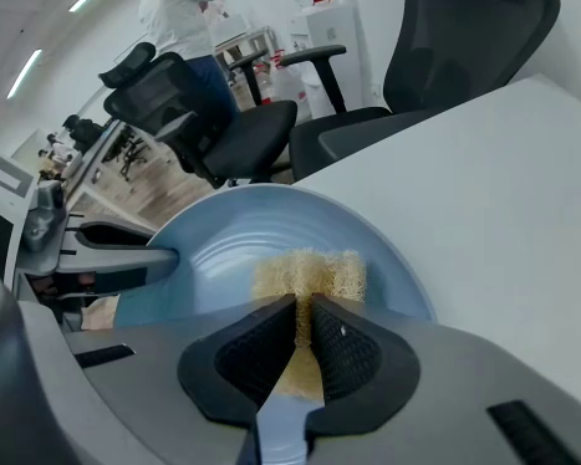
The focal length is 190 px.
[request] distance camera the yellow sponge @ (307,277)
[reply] 11.8 centimeters
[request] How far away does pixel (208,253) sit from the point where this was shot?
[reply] 17.4 centimeters
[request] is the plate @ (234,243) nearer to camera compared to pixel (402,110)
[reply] Yes
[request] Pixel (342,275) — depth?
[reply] 11.7 centimeters
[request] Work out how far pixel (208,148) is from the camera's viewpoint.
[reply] 90.7 centimeters
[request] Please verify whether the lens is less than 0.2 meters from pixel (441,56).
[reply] No
